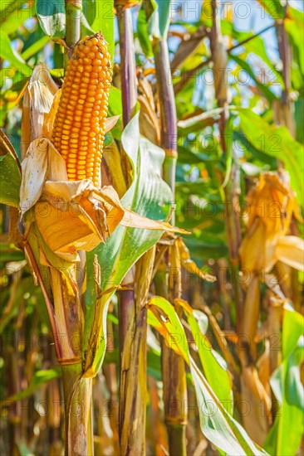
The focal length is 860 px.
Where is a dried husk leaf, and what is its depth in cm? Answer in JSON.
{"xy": [36, 104], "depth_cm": 92.5}
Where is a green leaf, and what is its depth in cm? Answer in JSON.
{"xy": [126, 239], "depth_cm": 97.3}
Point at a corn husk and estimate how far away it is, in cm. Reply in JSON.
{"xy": [71, 205], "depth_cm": 84.2}
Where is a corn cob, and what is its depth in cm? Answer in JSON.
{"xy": [84, 109], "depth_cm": 86.2}
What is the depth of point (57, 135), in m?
0.885
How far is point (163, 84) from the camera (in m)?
1.159
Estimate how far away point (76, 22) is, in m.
0.998
